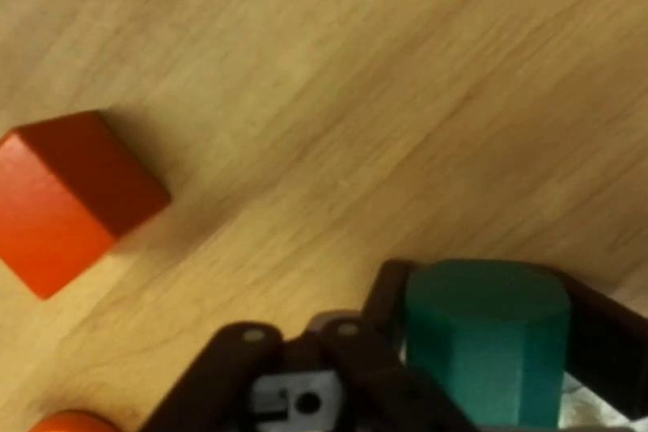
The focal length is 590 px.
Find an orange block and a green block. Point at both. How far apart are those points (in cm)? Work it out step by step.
Orange block: pixel (56, 203), depth ≈ 13.2 cm
Green block: pixel (489, 340), depth ≈ 12.9 cm
Difference across the image ≈ 10.0 cm
Depth difference = 13.2 − 12.9 = 0.3 cm
Total distance = √(difference across the image² + depth difference²) = √(10.0² + 0.3²) = 10.0 cm
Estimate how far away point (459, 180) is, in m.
0.153
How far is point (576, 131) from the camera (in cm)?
14.6
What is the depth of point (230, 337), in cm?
11.7
